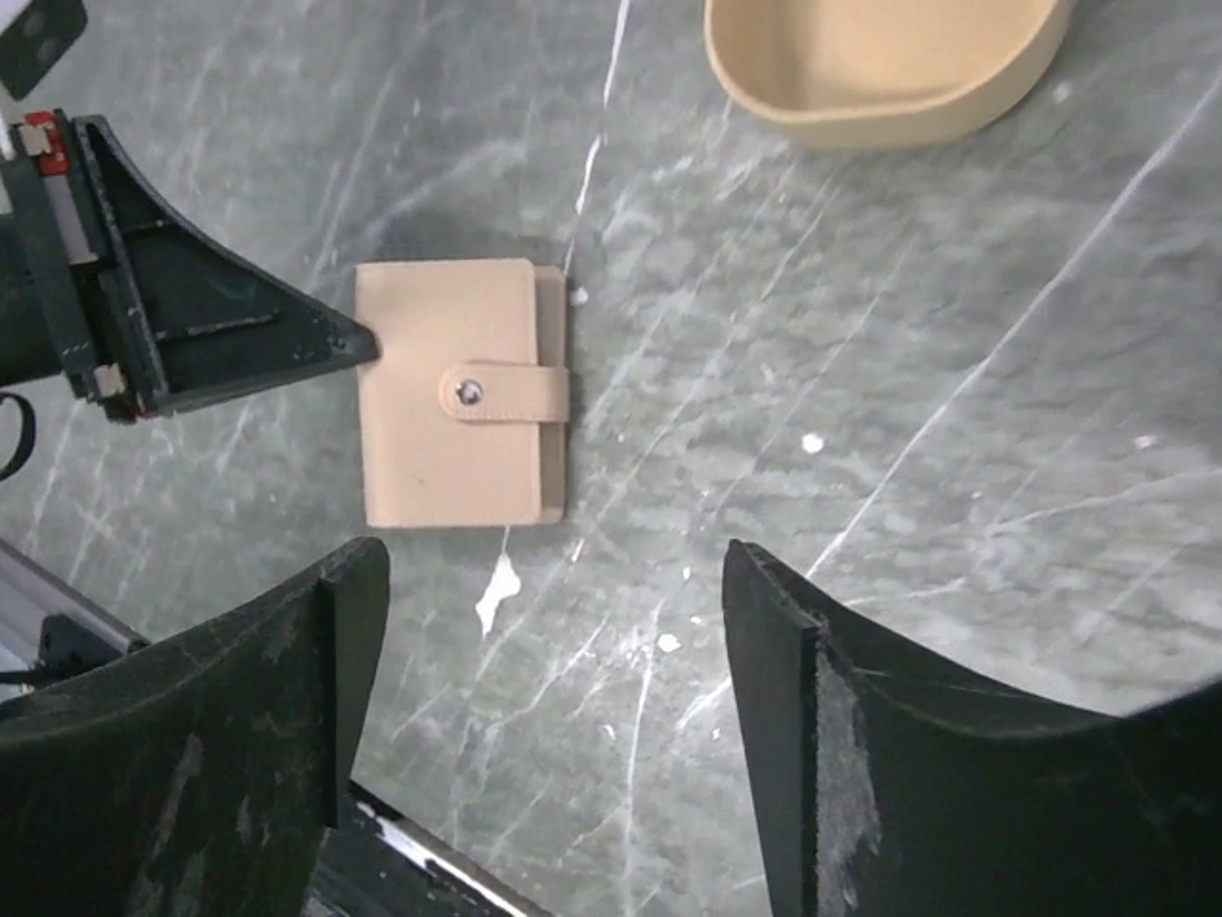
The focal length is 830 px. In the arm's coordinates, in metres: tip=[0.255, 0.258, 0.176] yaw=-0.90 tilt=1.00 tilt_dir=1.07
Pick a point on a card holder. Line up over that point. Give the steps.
Card holder: at (466, 381)
Spot straight below the gripper: (817, 514)
Gap right in the image ~ -0.126 m
Gap up in the image ~ 0.050 m
Image right, in the arm's axes = (cos(yaw), sin(yaw)) = (cos(-0.90), sin(-0.90)) = (0.622, -0.783)
Image up, in the arm's axes = (-sin(yaw), cos(yaw)) = (0.783, 0.622)
Move = gap right * image right + gap up * image up = -0.126 * (0.622, -0.783) + 0.050 * (0.783, 0.622) = (-0.039, 0.130) m
New position = tip + move = (0.255, 0.258) + (-0.039, 0.130) = (0.216, 0.388) m
Length of the move = sqrt((-0.039)**2 + 0.130**2) = 0.136 m
Already lined up (within 0.02 m)? 0.136 >= 0.02, so no
